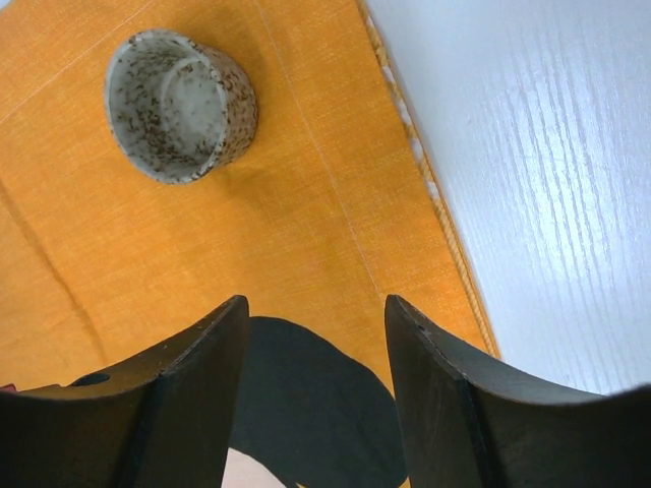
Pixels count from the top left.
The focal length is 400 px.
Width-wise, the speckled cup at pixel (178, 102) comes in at 74 mm.
